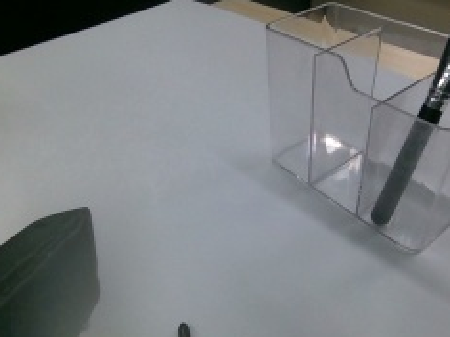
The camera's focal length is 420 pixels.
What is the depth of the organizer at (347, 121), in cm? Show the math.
Actual size ≈ 11.4 cm
Edges: (340, 206), (401, 22)
Apparent size = √((401 - 340)² + (206 - 22)²) = 194 px
Distance = focal length · actual size / apparent size = 420 · 11.4 / 194 = 24.7 cm
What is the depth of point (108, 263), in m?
0.247
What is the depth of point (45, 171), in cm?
31.6
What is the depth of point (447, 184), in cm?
21.1
